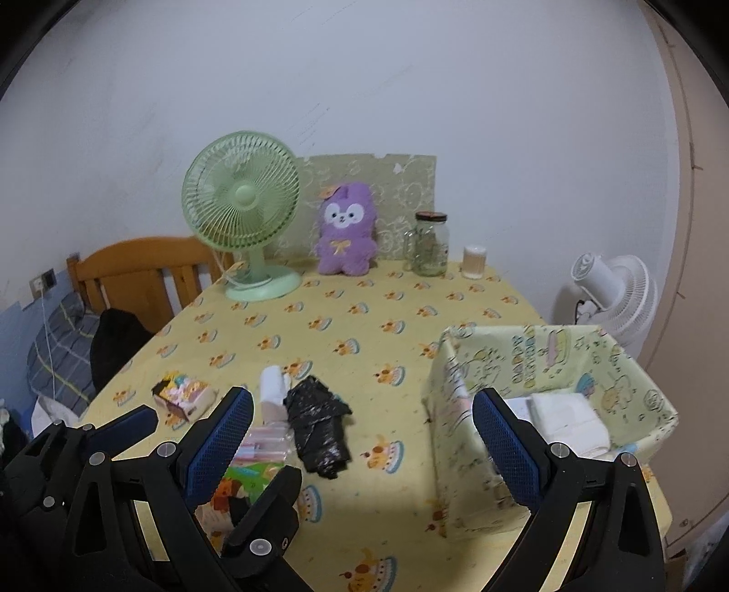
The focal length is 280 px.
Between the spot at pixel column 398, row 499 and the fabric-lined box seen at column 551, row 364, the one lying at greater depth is the fabric-lined box seen at column 551, row 364.
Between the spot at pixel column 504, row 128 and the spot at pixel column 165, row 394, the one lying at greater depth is the spot at pixel column 504, row 128.
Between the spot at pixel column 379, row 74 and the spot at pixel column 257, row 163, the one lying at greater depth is the spot at pixel column 379, row 74.
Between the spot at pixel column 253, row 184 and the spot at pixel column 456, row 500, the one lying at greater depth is the spot at pixel column 253, row 184.
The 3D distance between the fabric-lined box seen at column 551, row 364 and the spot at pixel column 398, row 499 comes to 19.7 cm.
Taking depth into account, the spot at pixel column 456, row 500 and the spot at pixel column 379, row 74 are 77.9 cm apart.
